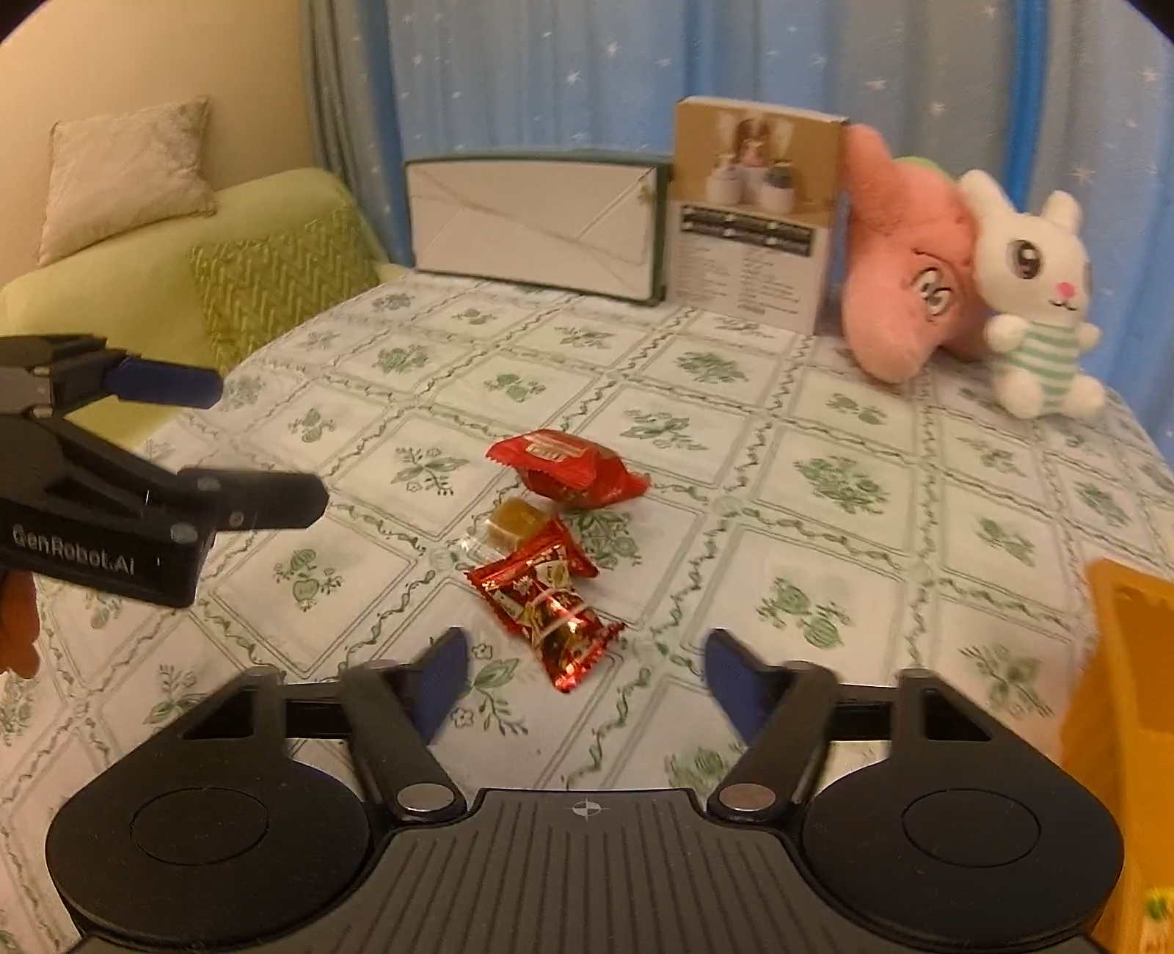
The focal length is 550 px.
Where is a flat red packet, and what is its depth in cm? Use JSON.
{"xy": [568, 470], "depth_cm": 22.7}
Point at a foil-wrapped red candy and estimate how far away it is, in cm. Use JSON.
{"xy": [546, 601], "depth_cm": 19.9}
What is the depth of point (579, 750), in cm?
17.3
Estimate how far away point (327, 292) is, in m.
1.02
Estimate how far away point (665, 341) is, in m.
0.40
